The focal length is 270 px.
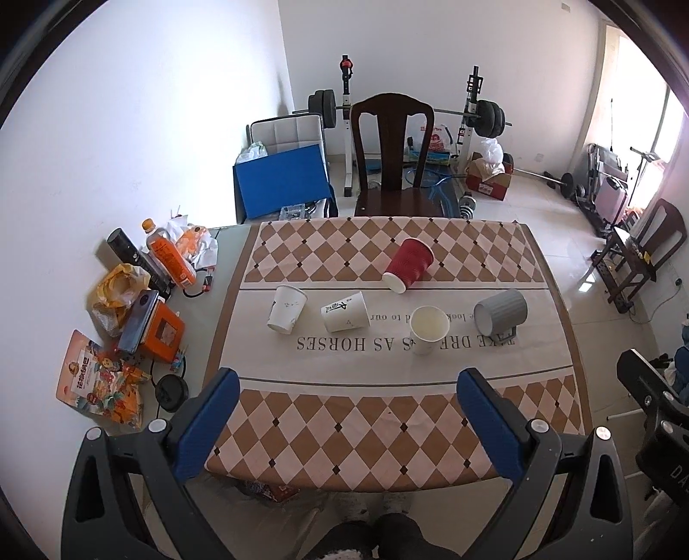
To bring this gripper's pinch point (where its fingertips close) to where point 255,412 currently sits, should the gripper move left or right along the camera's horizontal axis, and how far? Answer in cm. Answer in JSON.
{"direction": "left", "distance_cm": 18.2}

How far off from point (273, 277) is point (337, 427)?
39.8 centimetres

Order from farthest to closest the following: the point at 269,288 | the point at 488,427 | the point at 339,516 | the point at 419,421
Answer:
the point at 339,516
the point at 269,288
the point at 419,421
the point at 488,427

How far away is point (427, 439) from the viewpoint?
42.1 centimetres

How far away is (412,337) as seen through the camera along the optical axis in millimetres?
473

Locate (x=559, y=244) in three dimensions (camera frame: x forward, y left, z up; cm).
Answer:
(164.9, -176.6, 39.7)

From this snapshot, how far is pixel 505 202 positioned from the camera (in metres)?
1.957

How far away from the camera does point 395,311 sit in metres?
0.584

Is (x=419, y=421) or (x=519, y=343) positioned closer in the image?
(x=419, y=421)

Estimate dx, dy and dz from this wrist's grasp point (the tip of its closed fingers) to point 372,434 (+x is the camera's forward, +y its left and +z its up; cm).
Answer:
(30.7, -4.8, -22.9)

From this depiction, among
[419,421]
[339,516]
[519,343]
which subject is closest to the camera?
[419,421]

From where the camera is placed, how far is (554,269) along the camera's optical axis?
150.0 centimetres

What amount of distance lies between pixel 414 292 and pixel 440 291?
6.6 centimetres

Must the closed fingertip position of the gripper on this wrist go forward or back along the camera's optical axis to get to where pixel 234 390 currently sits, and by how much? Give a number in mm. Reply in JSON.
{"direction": "back", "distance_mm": 24}

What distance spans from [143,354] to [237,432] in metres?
0.335

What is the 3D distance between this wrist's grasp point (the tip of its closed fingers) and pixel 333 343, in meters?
0.426

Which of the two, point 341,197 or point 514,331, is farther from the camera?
point 341,197

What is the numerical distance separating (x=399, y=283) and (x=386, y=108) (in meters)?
1.020

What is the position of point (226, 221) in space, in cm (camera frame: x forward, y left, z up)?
(112.1, 56.3, 33.1)

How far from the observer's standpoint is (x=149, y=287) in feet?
1.842

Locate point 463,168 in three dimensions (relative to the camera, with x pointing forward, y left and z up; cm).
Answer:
(205.7, -106.5, 112.2)

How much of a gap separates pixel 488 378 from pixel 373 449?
0.276 m

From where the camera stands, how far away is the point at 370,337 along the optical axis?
551 mm

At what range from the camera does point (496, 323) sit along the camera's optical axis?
47.6 cm

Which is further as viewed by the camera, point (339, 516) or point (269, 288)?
point (339, 516)

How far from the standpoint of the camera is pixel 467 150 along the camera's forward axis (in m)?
1.935

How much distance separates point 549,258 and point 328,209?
1663 mm
